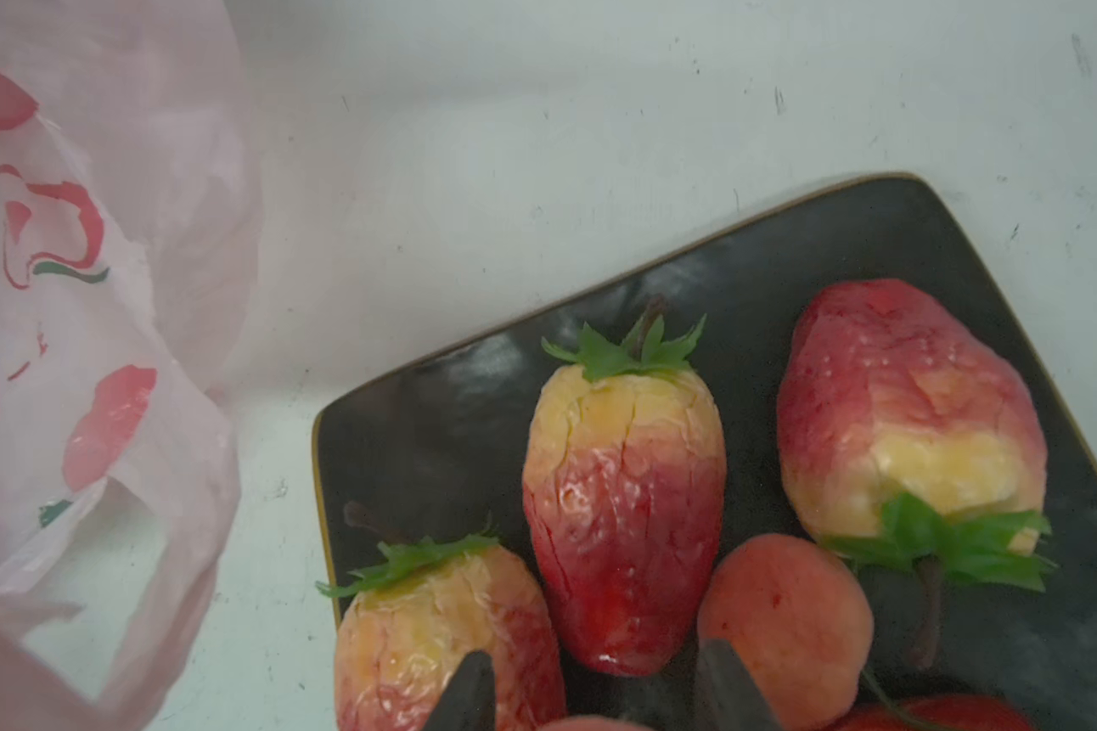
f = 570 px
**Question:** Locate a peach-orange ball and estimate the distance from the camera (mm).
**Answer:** 784,634, 126 mm

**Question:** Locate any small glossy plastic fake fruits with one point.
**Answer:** 625,512

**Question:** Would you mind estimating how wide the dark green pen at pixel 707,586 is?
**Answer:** There isn't a dark green pen in this view.

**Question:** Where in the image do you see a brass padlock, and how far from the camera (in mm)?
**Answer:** I can't answer that: there isn't a brass padlock in the photo.

